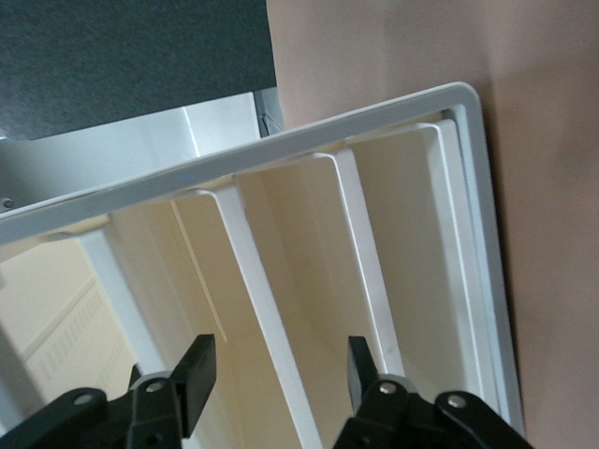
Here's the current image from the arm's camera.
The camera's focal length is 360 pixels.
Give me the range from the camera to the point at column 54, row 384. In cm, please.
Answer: 21.5 centimeters
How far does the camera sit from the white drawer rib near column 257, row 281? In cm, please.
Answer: 19.2 centimeters
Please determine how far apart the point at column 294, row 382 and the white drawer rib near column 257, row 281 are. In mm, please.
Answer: 68 millimeters
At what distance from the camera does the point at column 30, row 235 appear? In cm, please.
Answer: 16.2 centimeters
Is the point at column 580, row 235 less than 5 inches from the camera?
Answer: no
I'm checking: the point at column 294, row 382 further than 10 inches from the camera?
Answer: no
